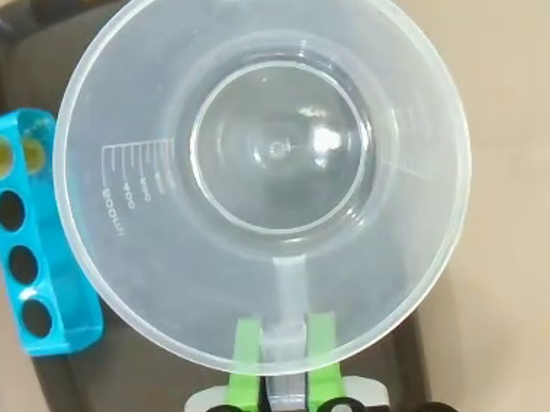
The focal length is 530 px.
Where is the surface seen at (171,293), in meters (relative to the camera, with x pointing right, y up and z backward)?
(-0.027, -0.023, -0.135)

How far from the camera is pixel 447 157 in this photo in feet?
0.387

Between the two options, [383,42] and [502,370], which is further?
[502,370]

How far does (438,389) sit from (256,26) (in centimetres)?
31.6

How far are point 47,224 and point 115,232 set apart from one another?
0.241 meters

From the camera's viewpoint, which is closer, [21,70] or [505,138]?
[505,138]

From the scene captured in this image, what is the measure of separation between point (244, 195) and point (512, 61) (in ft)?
0.834

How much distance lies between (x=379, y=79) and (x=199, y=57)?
50 millimetres

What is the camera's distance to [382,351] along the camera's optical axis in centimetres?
36.2

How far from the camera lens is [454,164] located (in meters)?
0.113

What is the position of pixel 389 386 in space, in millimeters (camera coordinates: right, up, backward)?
(85, -131, -363)

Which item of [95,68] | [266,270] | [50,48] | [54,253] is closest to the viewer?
[95,68]

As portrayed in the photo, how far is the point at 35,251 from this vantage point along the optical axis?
1.075 feet

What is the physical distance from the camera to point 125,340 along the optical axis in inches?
15.18

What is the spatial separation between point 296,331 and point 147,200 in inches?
2.21

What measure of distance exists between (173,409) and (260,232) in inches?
10.24

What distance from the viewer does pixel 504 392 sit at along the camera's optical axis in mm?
357

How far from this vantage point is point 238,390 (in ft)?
0.380

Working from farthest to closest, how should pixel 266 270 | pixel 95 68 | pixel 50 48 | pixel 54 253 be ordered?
pixel 50 48, pixel 54 253, pixel 266 270, pixel 95 68

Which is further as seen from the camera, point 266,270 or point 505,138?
point 505,138

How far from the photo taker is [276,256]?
0.183m

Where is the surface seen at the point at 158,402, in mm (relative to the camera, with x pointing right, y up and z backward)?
(-90, -155, -387)

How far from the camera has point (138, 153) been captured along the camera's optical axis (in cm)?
14.5
